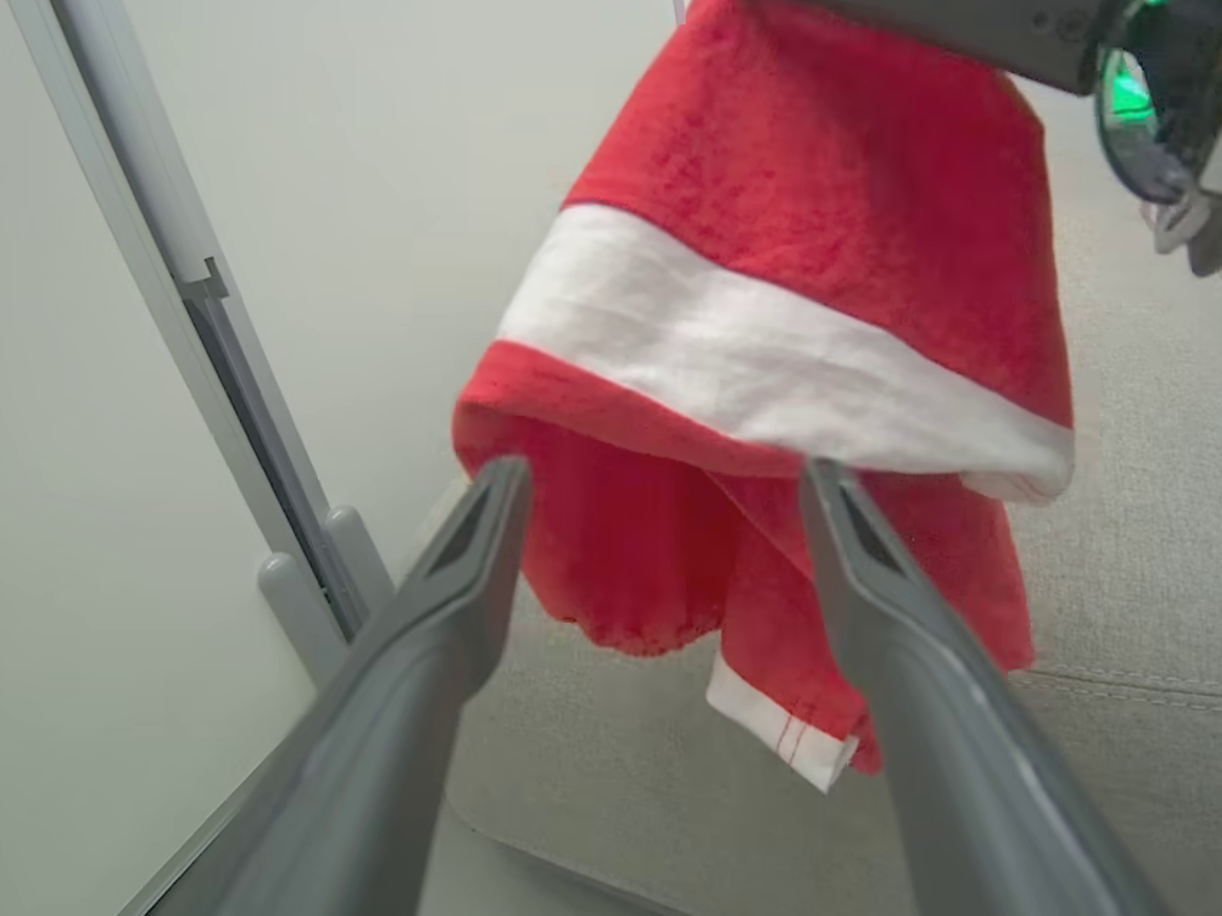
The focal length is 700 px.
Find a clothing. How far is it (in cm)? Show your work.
Location: (784, 304)
Edge pixels: (562, 212), (1014, 498)
Apparent size = √((1014 - 562)² + (498 - 212)²) = 535 px
Actual size ≈ 12.9 cm
Depth = focal length × actual size / apparent size = 700 × 12.9 / 535 = 16.9 cm
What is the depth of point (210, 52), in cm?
56.5
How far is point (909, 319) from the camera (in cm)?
16.5
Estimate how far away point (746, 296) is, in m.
0.157
